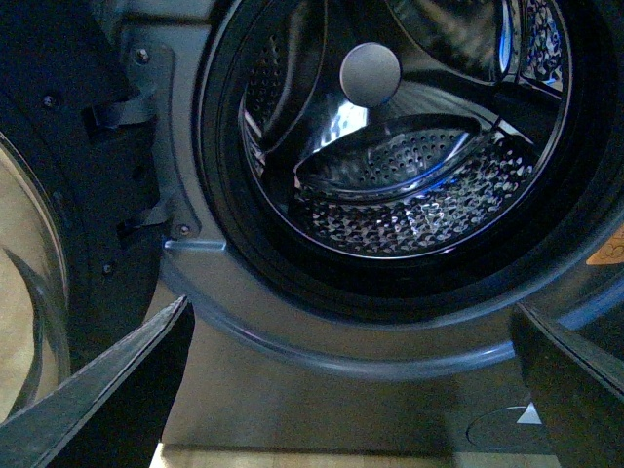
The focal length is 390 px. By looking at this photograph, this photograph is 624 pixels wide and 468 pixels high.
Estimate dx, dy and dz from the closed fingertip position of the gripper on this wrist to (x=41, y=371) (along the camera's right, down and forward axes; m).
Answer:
(-0.173, 0.061, 0.130)

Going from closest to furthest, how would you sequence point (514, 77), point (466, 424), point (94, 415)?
point (94, 415)
point (466, 424)
point (514, 77)

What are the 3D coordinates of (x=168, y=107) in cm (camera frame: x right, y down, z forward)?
(-11.1, -10.2, 30.0)

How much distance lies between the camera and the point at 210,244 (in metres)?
0.375

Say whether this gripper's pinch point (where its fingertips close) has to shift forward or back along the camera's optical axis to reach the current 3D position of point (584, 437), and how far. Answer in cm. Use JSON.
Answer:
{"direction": "back", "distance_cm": 2.6}

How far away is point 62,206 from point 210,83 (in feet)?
0.442

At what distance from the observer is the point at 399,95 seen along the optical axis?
75.4cm

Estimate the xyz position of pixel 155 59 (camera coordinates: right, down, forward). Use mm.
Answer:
(-113, -130, 280)

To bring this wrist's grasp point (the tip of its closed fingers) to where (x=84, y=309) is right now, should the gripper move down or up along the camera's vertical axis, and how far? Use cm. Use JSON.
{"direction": "down", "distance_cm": 3.2}

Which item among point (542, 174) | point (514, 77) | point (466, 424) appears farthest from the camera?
point (514, 77)

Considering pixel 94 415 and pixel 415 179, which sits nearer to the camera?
pixel 94 415

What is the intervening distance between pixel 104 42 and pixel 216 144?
0.345ft

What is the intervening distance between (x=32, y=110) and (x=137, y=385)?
209 mm

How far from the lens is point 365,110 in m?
0.763

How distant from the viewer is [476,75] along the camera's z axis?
738 mm

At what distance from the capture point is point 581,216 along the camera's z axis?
366 millimetres

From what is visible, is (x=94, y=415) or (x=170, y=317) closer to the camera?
(x=94, y=415)

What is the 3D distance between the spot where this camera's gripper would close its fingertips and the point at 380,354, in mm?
387

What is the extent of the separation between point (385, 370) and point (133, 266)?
0.311 meters

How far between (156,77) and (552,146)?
38.0 centimetres

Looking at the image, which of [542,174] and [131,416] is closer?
[131,416]

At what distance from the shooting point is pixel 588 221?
0.365 meters

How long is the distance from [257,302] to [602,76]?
0.370 m

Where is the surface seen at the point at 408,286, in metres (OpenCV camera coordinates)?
(0.112, 0.054, 0.454)

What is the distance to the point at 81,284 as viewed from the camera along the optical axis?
10.67 inches

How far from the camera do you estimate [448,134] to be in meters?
0.745

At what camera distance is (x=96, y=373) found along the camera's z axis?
69 mm
